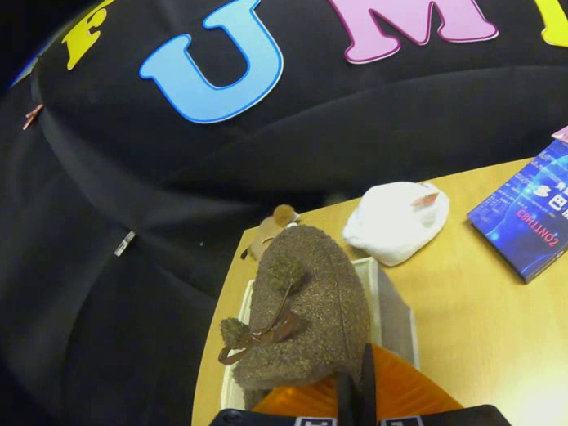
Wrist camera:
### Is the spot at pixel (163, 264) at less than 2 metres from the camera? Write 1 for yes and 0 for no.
1

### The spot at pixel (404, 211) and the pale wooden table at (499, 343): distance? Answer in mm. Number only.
270

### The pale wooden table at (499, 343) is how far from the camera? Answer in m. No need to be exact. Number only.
0.23

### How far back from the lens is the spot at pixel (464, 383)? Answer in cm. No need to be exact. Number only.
22

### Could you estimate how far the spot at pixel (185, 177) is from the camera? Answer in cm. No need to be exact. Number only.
80

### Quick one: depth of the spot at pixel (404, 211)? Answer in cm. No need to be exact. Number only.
38

